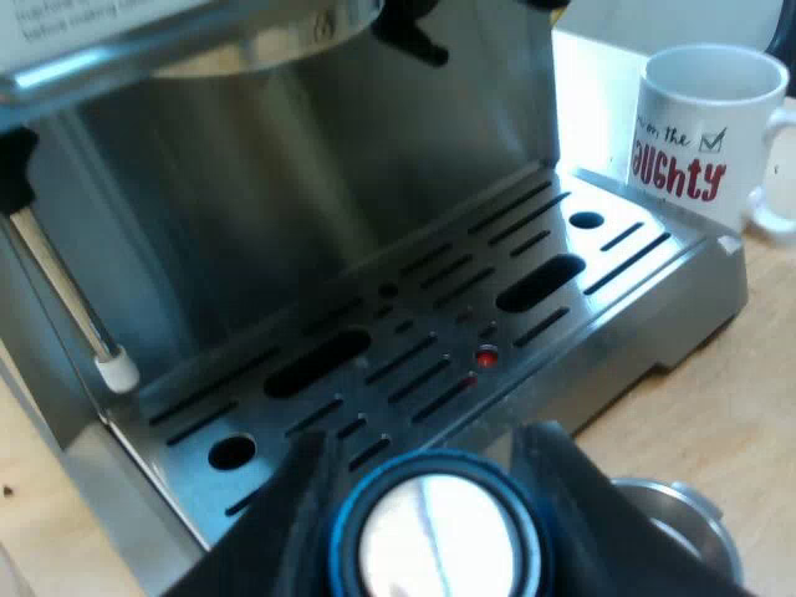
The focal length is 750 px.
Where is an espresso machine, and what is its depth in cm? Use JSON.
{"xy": [373, 250], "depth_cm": 38.9}
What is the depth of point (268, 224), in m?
0.34
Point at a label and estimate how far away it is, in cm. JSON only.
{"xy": [62, 25], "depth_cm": 14.3}
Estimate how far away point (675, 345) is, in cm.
37.0
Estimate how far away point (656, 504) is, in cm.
26.7
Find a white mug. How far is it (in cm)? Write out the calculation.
Location: (709, 136)
Edge pixels: (638, 91), (769, 152)
Size in the image = √((769 - 638)² + (152 - 91)²) = 145 px
Real size ≈ 8.2 cm
Distance = focal length · real size / size in the image = 750 · 8.2 / 145 = 42.4 cm
